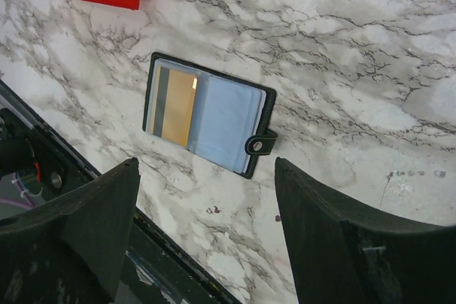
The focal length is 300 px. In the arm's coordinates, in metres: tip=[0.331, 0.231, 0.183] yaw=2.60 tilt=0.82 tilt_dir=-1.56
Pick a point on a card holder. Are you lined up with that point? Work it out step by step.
Card holder: pixel (204, 110)
Going straight down, the gripper lands at: (294, 115)
Offset right in the picture ≈ -0.098 m
Offset up in the picture ≈ 0.000 m
Picture right, in the arm's axes = (cos(yaw), sin(yaw)) = (cos(2.60), sin(2.60)) = (-0.857, 0.516)
Picture up, in the arm's axes = (-sin(yaw), cos(yaw)) = (-0.516, -0.857)
Move = offset right * picture right + offset up * picture up = -0.098 * (-0.857, 0.516) + 0.000 * (-0.516, -0.857) = (0.084, -0.051) m
Target = tip + move = (0.331, 0.231) + (0.084, -0.051) = (0.415, 0.180) m
Distance to move = sqrt(0.084^2 + (-0.051)^2) = 0.098 m
Lined up (within 0.02 m)? 0.098 >= 0.02, so no
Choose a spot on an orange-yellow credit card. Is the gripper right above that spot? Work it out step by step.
Orange-yellow credit card: pixel (174, 89)
Going straight down, the gripper lands at: (294, 115)
Offset right in the picture ≈ -0.135 m
Offset up in the picture ≈ 0.024 m
Picture right, in the arm's axes = (cos(yaw), sin(yaw)) = (cos(2.60), sin(2.60)) = (-0.857, 0.516)
Picture up, in the arm's axes = (-sin(yaw), cos(yaw)) = (-0.516, -0.857)
Move = offset right * picture right + offset up * picture up = -0.135 * (-0.857, 0.516) + 0.024 * (-0.516, -0.857) = (0.103, -0.090) m
Target = tip + move = (0.331, 0.231) + (0.103, -0.090) = (0.434, 0.141) m
Distance to move = sqrt(0.103^2 + (-0.090)^2) = 0.137 m
Lined up (within 0.02 m)? 0.137 >= 0.02, so no
